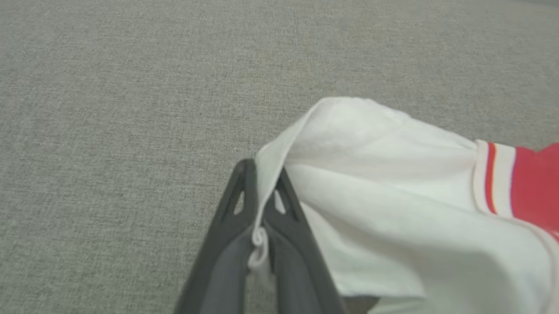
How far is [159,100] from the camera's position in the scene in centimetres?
19.6

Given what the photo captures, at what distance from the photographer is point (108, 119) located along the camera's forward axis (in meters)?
0.183

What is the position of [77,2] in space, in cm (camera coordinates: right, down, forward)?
(-16.9, -13.0, 26.9)

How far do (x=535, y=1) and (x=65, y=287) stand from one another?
31.07 inches

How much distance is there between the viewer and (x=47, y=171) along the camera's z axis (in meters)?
0.158

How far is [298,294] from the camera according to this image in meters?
0.067

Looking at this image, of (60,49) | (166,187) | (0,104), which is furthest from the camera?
(60,49)

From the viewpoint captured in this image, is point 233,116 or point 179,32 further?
point 179,32

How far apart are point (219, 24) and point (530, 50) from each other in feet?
0.804

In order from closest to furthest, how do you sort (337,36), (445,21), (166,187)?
(166,187) → (337,36) → (445,21)

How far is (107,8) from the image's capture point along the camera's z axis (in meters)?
0.264

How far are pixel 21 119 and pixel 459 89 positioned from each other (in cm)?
26.7

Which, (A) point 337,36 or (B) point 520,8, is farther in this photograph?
(B) point 520,8

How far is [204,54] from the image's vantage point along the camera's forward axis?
0.230 m

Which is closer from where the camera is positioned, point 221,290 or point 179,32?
point 221,290

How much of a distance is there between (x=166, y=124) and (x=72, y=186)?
0.057 meters

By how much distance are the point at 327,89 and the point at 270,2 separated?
12.4 cm

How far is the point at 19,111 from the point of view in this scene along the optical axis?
0.180 m

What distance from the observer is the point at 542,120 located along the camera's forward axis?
22.4 cm

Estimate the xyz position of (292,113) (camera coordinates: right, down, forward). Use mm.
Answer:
(7, -25, 201)

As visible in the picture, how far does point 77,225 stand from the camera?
5.67 inches

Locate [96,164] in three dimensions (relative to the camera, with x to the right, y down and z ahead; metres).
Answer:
(-0.091, 0.004, 0.164)

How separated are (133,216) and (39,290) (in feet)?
0.149
